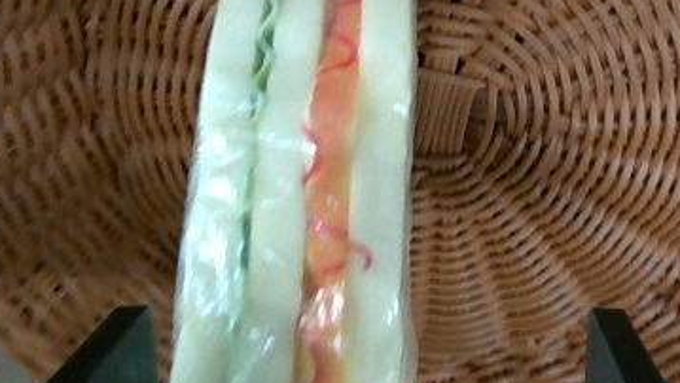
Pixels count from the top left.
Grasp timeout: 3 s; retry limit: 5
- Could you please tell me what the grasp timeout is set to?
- The grasp timeout is set to 3 s.
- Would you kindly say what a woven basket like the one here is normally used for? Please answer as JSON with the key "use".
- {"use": "holding or carrying items"}
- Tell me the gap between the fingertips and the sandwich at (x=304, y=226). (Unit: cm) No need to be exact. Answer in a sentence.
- I estimate 3 cm.
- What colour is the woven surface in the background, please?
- The woven surface is brown.
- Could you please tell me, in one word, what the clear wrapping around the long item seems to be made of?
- Plastic
